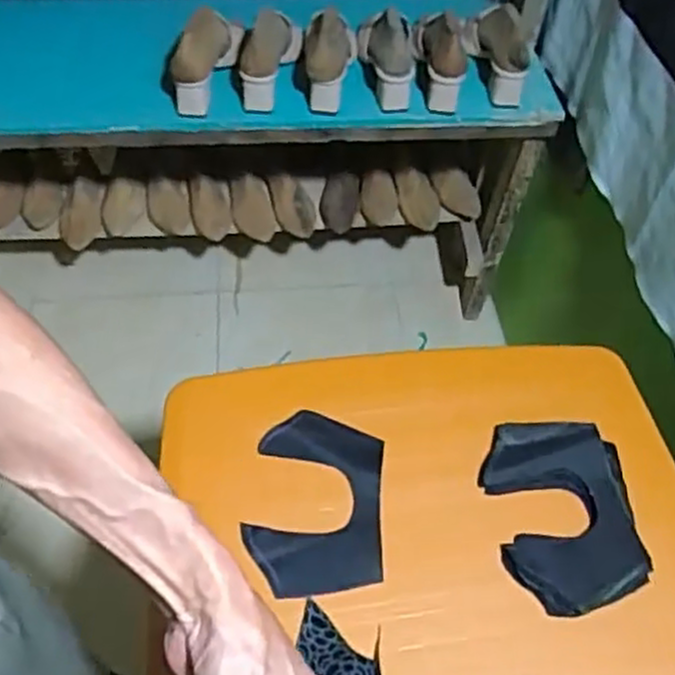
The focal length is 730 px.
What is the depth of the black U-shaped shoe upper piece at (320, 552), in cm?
63.5
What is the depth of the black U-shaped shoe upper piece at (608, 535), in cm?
64.5
